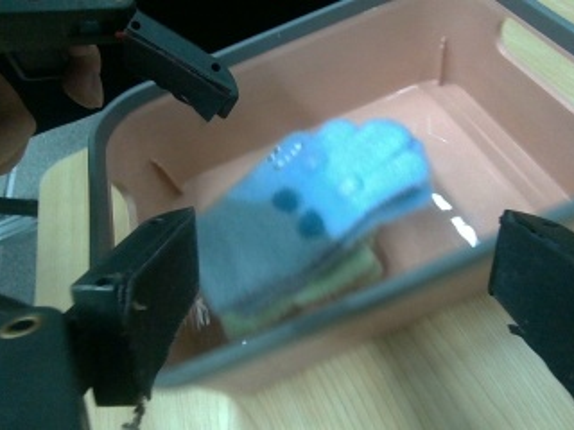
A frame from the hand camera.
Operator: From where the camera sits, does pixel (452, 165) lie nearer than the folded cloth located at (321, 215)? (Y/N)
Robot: N
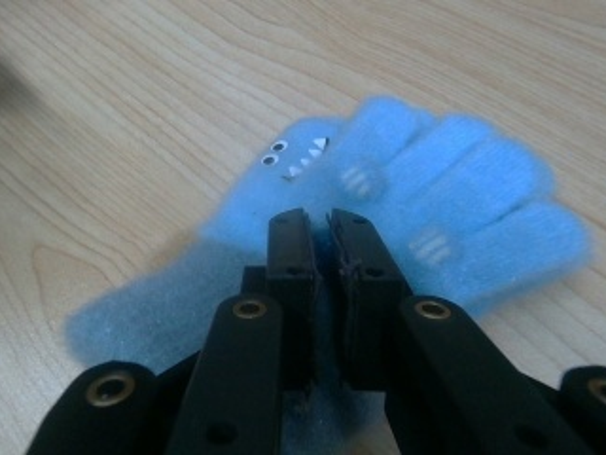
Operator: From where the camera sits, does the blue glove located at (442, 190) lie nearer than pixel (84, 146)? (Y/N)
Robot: Y
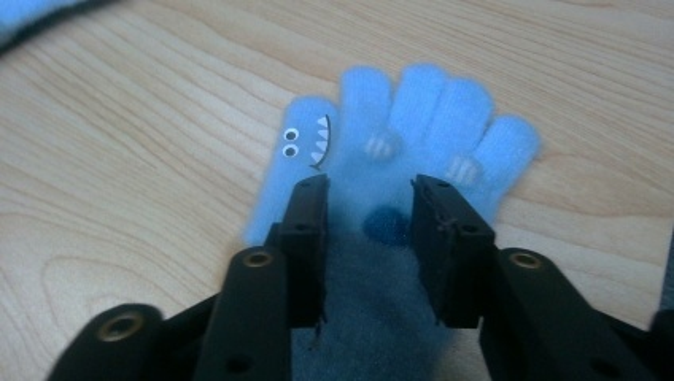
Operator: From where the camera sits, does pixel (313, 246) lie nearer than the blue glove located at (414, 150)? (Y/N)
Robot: Y
